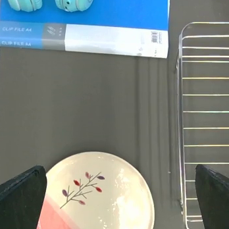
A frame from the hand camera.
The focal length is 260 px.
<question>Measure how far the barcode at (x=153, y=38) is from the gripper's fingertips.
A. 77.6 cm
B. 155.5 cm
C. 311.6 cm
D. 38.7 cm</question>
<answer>D. 38.7 cm</answer>
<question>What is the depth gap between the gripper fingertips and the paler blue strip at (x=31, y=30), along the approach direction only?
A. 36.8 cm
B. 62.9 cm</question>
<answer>A. 36.8 cm</answer>
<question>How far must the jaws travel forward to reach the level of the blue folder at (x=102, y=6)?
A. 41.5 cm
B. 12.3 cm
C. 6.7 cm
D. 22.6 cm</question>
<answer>A. 41.5 cm</answer>
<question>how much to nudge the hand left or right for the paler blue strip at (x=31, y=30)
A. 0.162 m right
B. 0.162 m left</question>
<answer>B. 0.162 m left</answer>
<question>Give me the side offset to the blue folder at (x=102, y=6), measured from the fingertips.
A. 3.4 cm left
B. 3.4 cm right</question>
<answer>A. 3.4 cm left</answer>
